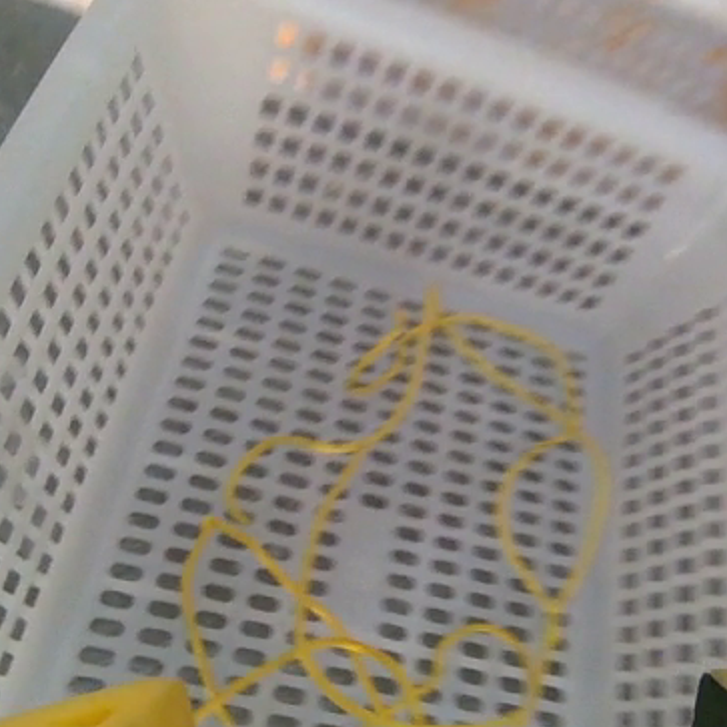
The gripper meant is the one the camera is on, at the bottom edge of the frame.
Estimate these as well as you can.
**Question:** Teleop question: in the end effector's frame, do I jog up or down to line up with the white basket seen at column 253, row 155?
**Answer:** Go up.

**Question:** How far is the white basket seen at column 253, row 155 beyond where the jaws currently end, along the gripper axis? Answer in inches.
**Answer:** Around 10.2 inches to go.

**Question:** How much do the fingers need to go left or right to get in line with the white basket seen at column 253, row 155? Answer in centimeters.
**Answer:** It comes to 7.6 centimeters left.

